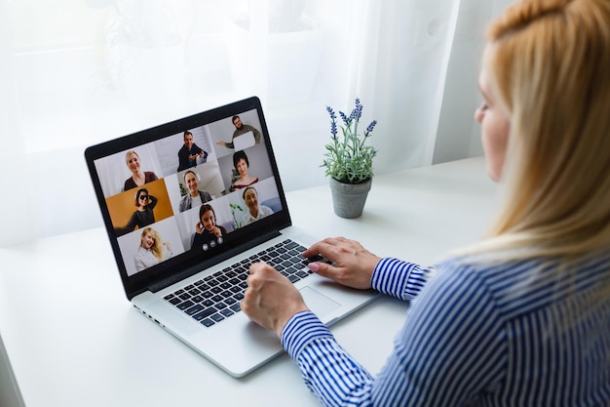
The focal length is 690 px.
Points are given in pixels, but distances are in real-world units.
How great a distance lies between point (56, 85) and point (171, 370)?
22.4 inches

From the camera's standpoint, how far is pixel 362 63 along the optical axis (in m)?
1.44

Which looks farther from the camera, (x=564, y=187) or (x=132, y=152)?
(x=132, y=152)

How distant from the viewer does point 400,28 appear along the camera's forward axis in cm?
147

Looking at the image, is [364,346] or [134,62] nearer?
[364,346]

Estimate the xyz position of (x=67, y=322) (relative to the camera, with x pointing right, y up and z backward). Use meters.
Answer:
(-0.34, -0.17, -1.00)

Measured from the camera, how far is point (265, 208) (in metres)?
1.20

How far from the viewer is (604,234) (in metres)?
0.65

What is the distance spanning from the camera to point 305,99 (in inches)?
57.0

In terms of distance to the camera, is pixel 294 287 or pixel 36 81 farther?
pixel 36 81

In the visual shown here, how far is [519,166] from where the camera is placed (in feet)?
2.08

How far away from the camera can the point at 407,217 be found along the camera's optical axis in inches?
52.7

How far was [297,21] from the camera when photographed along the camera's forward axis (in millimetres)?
1360

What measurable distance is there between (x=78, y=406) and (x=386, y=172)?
0.93 meters

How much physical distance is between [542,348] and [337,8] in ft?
3.04

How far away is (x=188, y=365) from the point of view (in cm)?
92

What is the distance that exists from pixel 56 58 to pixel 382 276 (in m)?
0.66

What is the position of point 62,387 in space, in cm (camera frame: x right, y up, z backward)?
(-31, -23, -87)

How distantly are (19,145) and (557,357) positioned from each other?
911 millimetres

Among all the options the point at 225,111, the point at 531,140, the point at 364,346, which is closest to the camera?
the point at 531,140

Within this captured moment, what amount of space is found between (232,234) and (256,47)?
0.39m

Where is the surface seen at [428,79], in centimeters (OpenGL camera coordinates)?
(28, 28, -155)

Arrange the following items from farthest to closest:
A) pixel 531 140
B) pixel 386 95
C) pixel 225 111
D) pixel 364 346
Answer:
pixel 386 95 > pixel 225 111 > pixel 364 346 > pixel 531 140
